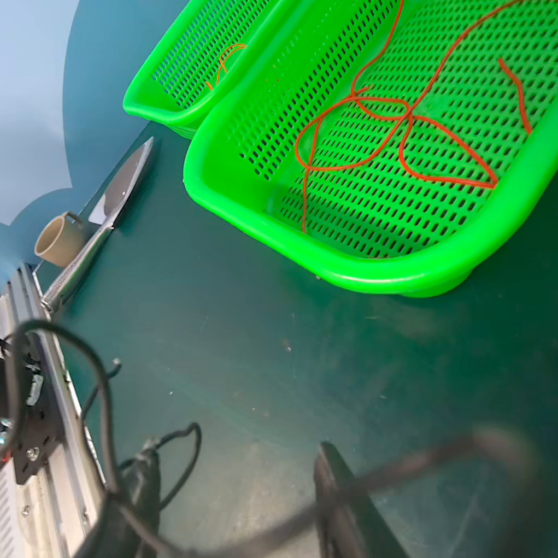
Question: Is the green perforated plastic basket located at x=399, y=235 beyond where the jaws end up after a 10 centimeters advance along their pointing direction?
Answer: Yes.

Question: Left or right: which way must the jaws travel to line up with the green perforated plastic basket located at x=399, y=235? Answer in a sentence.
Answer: For alignment with the green perforated plastic basket located at x=399, y=235, the direction of travel is right.

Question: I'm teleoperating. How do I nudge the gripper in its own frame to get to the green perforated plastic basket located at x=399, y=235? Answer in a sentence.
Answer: In the gripper's own frame, the offset from the fingertips to the green perforated plastic basket located at x=399, y=235 is 13.1 centimeters to the right, 2.2 centimeters down and 20.2 centimeters forward.

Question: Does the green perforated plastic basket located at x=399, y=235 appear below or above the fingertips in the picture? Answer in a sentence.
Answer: In the picture, the green perforated plastic basket located at x=399, y=235 is above the fingertips.

